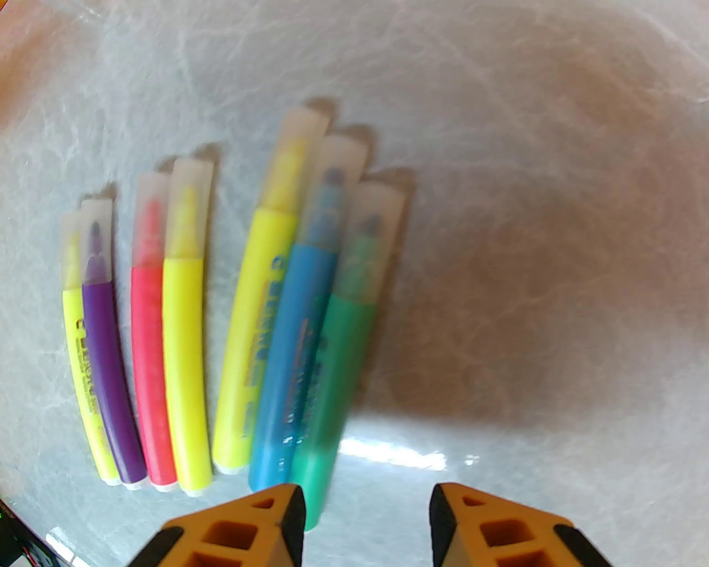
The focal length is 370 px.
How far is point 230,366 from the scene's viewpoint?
0.120m

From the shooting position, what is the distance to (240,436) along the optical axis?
0.122 metres

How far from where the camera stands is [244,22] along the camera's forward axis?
0.114 meters

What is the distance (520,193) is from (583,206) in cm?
2.6

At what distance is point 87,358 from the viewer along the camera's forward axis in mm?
129

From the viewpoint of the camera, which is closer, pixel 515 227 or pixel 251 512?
pixel 251 512

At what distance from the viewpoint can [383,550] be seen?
13.7cm

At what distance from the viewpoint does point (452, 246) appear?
11.8 cm

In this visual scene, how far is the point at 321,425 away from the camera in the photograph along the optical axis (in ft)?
0.384

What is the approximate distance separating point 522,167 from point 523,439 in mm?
99

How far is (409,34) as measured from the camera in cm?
10.9

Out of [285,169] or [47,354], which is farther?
[47,354]

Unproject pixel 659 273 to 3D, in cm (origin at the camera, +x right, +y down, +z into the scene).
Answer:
(12.1, -1.3, 11.0)

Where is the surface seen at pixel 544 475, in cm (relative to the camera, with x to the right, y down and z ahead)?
(7.6, 6.9, 12.5)

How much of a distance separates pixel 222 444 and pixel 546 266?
131 millimetres

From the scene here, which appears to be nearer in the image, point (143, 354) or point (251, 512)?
point (251, 512)

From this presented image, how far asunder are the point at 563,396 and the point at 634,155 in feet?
0.327
